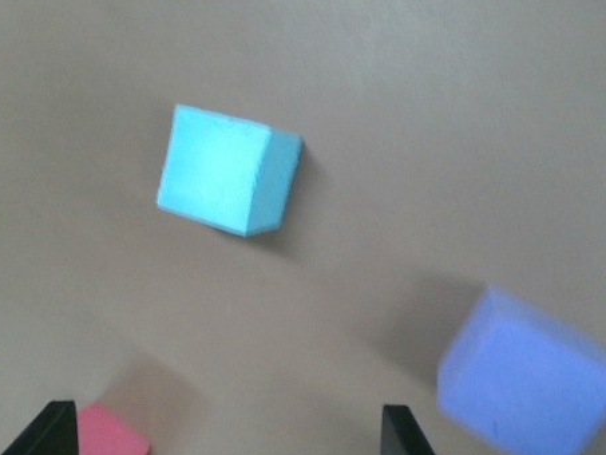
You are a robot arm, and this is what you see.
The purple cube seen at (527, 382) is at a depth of 0.247 m.
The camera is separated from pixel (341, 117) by 0.328 m.
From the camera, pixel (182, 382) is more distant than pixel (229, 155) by 0.090 m.
